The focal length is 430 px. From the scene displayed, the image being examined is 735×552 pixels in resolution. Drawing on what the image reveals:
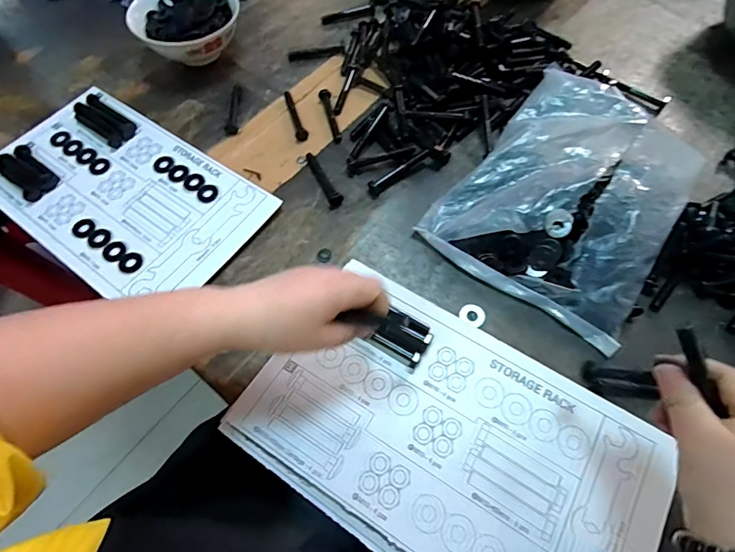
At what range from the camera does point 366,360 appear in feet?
1.278

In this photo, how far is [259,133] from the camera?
1.757 feet

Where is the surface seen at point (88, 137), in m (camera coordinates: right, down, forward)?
(-0.351, -0.174, 0.538)

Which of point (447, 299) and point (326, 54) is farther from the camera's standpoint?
point (326, 54)

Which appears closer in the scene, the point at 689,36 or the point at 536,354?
the point at 536,354

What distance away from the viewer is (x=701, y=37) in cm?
62.0

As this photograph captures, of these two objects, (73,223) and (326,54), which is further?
(326,54)

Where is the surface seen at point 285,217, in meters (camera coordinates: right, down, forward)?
(-0.091, -0.065, 0.474)

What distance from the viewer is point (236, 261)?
45.1 cm

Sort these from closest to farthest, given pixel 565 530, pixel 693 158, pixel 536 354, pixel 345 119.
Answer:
pixel 565 530
pixel 536 354
pixel 693 158
pixel 345 119

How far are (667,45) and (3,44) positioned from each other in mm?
967

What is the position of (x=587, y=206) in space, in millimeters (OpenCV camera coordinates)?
(212, -67, 412)

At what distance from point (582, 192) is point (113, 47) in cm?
65.8

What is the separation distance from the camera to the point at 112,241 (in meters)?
0.461

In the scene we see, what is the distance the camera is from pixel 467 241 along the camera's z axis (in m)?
0.438

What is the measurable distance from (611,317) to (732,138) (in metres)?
0.325

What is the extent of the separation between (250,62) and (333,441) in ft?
1.702

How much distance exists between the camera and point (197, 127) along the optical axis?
21.45 inches

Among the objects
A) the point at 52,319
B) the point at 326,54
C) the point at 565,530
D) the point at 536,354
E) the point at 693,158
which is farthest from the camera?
the point at 326,54

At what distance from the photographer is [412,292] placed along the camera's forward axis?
430 millimetres

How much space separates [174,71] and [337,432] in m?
0.533

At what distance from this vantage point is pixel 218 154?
52.0 cm

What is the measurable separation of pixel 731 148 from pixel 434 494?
535 mm
